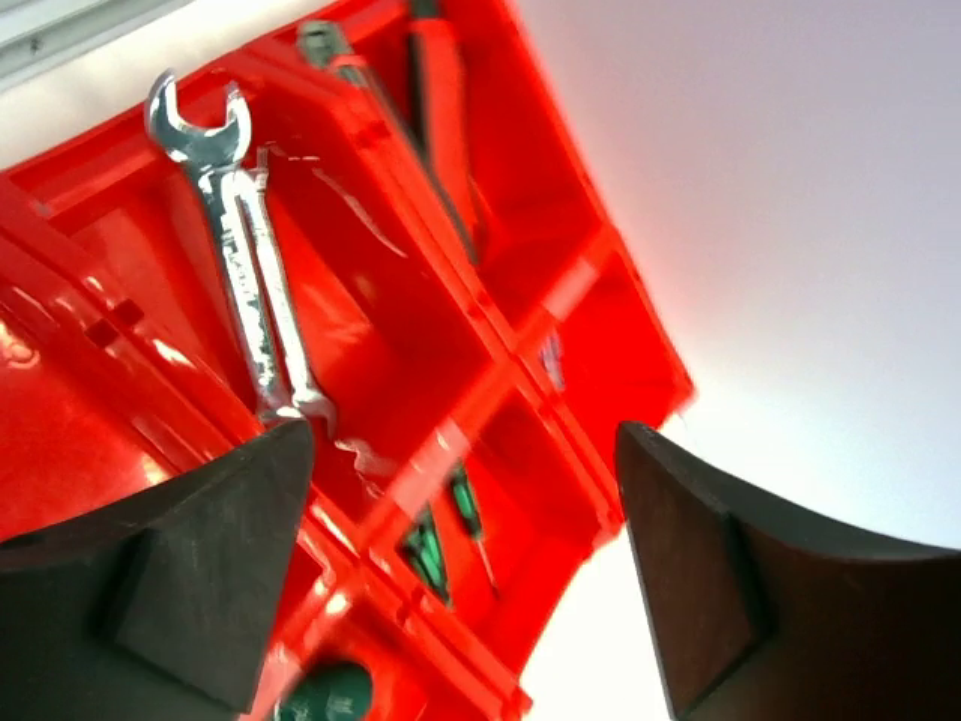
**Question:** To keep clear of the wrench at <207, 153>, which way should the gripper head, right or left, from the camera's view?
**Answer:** Right.

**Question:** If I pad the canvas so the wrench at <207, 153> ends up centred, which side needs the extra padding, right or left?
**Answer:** Left.

